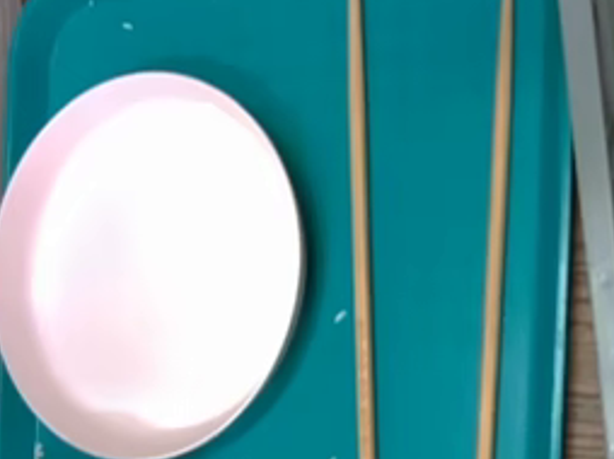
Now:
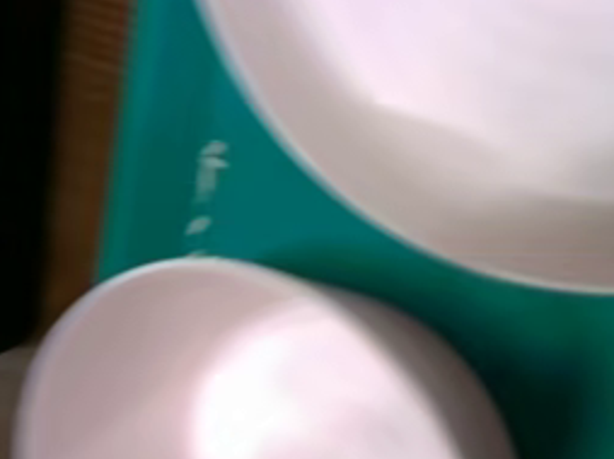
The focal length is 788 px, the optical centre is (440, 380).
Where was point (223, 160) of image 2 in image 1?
[42, 452]
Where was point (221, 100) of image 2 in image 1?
[36, 425]
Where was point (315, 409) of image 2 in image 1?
out of view
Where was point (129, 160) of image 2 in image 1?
out of view
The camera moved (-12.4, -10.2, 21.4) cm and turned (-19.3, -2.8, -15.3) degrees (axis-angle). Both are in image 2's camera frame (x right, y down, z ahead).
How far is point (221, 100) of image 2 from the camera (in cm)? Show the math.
Match in image 1: (36, 425)
Lens distortion: small
With the camera's turn undone = (36, 425) rotated by (19.3, 2.8, 15.3) degrees = (99, 49)
Disparity in x = 99 - 221 = -122 px
Pixels from centre = 99 - 440 = -341 px
Depth = (focal length × move right - pixels from centre × move ahead) / disparity = (788 × (-12.4) - (-341) × 21.4) / (-122) = (-9771.2 - (-7297.4)) / (-122) = -2473.8 / (-122) = 20.3 cm
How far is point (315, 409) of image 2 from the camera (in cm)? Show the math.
Match in image 1: out of view, so can't triangulate
Estimated depth ≈ 19.3 cm
